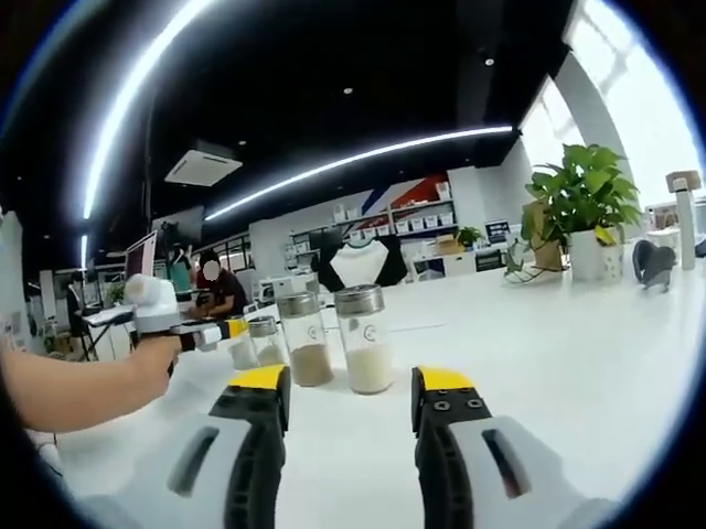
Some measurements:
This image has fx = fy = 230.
Is the seasoning bottle at column 359, row 303 more than 30 mm wide, edge to edge? Reply YES or NO. Answer: YES
